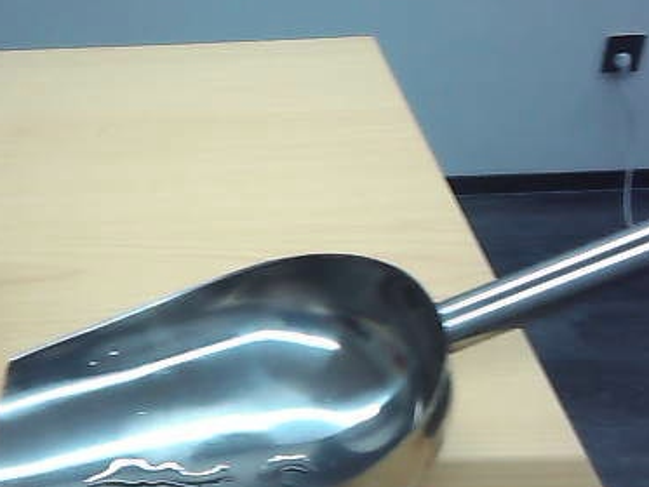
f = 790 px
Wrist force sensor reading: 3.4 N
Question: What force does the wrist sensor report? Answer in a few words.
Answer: 3.4 N

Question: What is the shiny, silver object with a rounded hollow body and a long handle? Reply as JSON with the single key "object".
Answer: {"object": "scoop"}

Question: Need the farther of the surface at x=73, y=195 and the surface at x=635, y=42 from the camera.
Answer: the surface at x=635, y=42

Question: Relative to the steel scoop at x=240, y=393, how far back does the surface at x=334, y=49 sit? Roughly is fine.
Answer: approximately 17 inches

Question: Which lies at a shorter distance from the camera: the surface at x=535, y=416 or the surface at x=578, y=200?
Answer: the surface at x=535, y=416

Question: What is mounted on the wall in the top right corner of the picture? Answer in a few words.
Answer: A power outlet

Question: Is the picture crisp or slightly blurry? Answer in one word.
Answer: Blurry

